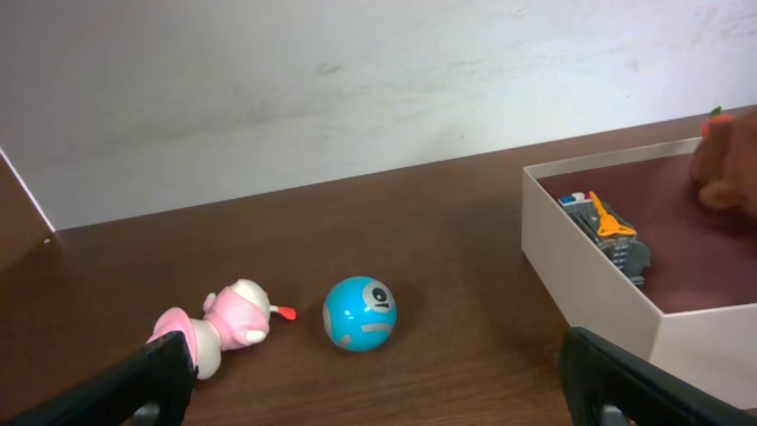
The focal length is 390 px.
<question>If this image were rotated 180 degrees, on which side of the blue ball at (x=358, y=307) would the pink toy at (x=232, y=327) be, right or left?</question>
<answer>Right.</answer>
<question>When the blue ball at (x=358, y=307) is spotted after the pink toy at (x=232, y=327) during a straight side-to-side glance across the photo, toward which side, right or left, is the glance moving?</question>
<answer>Right.</answer>
